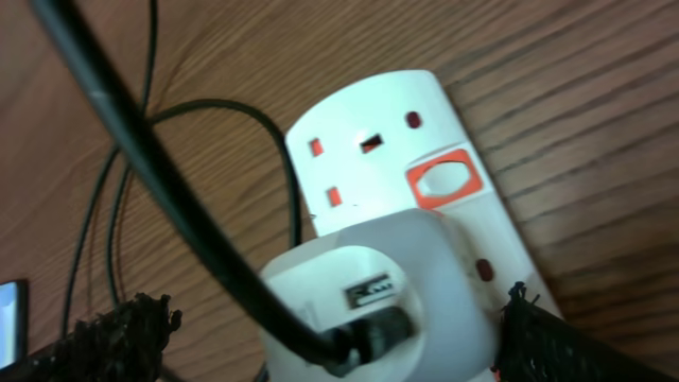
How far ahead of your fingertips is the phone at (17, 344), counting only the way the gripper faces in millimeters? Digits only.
148
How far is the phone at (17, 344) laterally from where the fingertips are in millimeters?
left 287
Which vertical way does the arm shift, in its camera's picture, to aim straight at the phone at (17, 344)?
down
